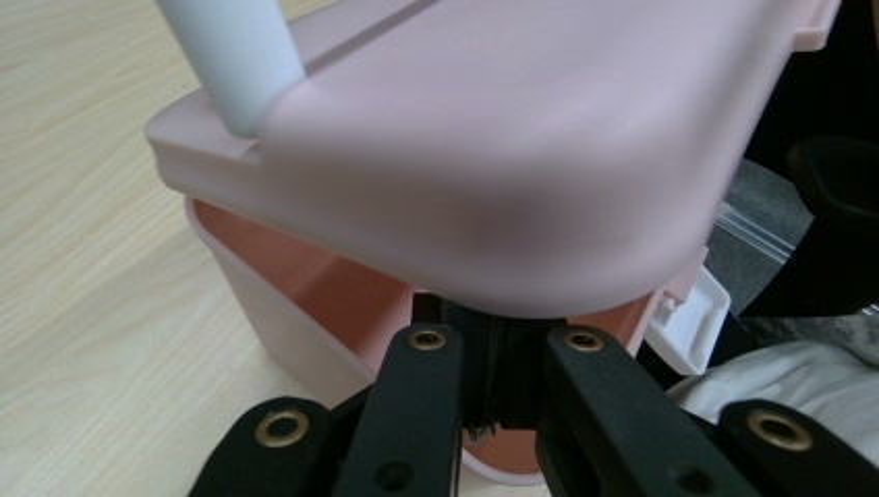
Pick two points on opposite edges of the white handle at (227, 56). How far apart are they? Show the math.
True size ≈ 1.9 cm
Endpoints: (197, 73), (285, 26)
Size in pixels = √((285 − 197)² + (73 − 26)²) = 100 px
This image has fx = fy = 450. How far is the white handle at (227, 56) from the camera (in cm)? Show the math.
Depth = focal length × true size / size in pixels = 450 × 1.9 / 100 = 8.6 cm
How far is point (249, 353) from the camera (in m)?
0.253
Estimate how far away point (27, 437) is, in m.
0.215
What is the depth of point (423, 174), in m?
0.068
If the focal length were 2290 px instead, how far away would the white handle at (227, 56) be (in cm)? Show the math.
Depth = focal length × true size / size in pixels = 2290 × 1.9 / 100 = 43.5 cm
